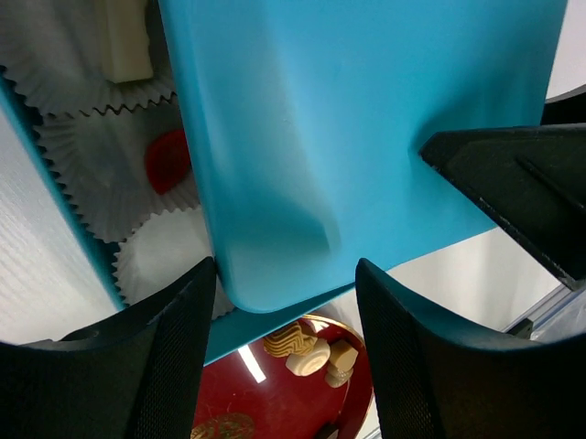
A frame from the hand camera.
Tell me the depth offset from the surface at (x=150, y=388) to the surface at (x=75, y=89).
0.078 m.
Tell me the depth offset from the surface at (x=377, y=286) to the surface at (x=561, y=291).
0.442 m.
Tell me the depth offset from the surface at (x=501, y=207) to the surface at (x=146, y=273).
0.060 m.
In three-dimensional space, how far apart are the surface at (x=150, y=388) and the surface at (x=377, y=286)?
0.068 m.
Distance of the surface at (x=139, y=405) from camera < 0.1 m? Reply YES or NO.
YES.
Measure how far the surface at (x=75, y=89) and the surface at (x=139, y=405) are from each other.
0.141 m.
